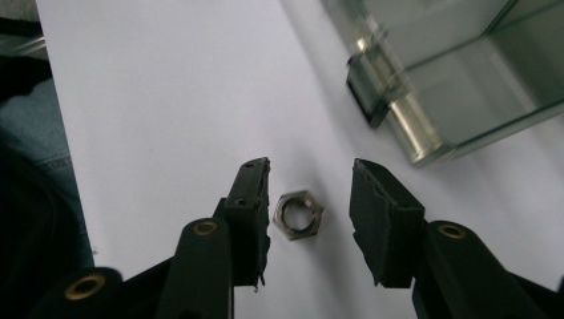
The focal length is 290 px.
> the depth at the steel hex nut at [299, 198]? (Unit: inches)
About 5.1 in
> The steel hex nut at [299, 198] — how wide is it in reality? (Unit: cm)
About 2.2 cm
